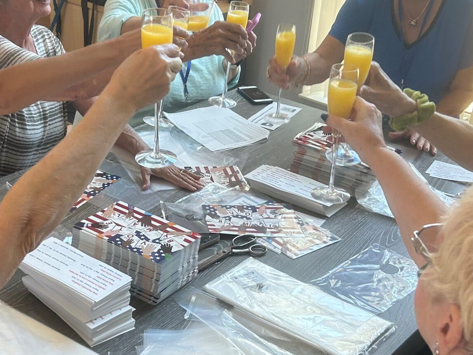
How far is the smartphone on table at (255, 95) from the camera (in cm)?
283.6
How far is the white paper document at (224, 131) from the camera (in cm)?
250.2
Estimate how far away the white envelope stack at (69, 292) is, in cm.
149.1
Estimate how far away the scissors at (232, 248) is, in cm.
180.1
